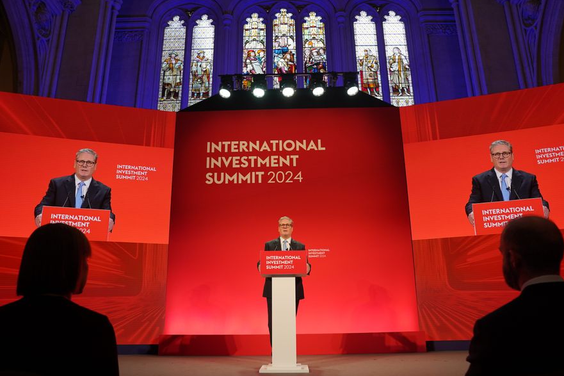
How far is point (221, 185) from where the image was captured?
21.3 feet

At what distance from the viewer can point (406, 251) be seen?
20.3 ft

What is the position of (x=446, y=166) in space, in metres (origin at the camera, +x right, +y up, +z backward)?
(2.41, 0.31, -6.27)

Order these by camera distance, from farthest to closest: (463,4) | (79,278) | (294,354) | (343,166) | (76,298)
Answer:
(463,4)
(343,166)
(76,298)
(294,354)
(79,278)

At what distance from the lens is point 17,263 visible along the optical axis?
5.50 metres

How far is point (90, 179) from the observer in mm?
6053

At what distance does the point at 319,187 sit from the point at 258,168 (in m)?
0.97

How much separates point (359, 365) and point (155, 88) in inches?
344

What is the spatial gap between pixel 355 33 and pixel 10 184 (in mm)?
9077

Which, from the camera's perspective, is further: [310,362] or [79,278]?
[310,362]

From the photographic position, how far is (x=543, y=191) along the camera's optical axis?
5.81 m

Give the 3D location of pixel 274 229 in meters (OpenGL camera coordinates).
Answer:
(-0.10, -0.62, -6.35)

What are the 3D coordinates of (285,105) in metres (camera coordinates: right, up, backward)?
(0.06, 1.32, -6.85)

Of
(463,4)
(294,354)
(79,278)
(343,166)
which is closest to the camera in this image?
(79,278)

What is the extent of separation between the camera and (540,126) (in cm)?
598

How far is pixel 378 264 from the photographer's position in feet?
20.2

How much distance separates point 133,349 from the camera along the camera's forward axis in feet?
18.8

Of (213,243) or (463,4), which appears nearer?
(213,243)

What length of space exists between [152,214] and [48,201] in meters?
1.37

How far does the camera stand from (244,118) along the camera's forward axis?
22.2 ft

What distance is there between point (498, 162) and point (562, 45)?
4.26 meters

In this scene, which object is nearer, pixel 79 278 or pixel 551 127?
pixel 79 278

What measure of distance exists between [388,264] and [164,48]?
8667 mm
